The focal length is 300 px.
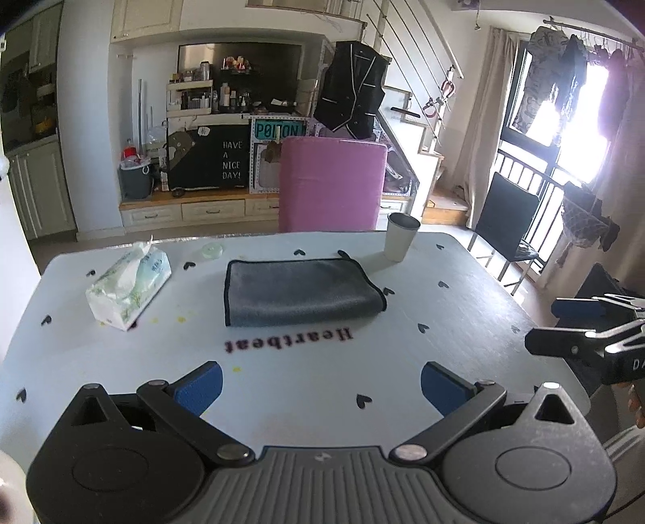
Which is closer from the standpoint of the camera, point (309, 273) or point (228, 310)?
point (228, 310)

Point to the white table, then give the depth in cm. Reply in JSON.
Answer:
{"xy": [281, 362], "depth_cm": 46.4}

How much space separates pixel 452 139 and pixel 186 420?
133.04 inches

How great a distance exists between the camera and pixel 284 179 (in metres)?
1.894

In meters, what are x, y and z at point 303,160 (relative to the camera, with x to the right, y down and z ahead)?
(-0.119, -0.860, 1.808)

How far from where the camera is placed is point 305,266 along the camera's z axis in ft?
2.140

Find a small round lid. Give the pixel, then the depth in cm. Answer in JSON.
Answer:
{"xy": [212, 250], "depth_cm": 65.9}

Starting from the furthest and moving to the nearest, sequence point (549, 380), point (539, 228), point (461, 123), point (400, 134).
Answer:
1. point (461, 123)
2. point (539, 228)
3. point (400, 134)
4. point (549, 380)

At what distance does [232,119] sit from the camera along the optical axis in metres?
1.747

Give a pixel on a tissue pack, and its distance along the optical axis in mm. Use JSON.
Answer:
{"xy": [129, 279], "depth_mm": 459}

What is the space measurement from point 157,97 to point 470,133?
2.983m

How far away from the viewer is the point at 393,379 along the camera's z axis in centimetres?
46.5

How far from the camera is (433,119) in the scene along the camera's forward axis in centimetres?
203.9

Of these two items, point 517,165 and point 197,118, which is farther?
point 517,165

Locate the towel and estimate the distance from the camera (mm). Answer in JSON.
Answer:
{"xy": [300, 292], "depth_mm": 582}

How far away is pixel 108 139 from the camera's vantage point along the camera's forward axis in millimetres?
1461

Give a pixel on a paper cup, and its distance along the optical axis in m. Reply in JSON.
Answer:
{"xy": [398, 238], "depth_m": 0.687}

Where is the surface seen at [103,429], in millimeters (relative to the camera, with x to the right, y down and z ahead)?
(-59, 36, 59)

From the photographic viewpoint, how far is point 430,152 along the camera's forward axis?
2.244m

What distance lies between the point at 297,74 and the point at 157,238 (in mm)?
1690

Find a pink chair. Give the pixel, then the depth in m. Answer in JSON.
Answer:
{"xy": [332, 184], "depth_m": 1.969}

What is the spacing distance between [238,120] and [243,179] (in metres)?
0.463

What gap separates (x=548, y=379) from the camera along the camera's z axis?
48.6cm
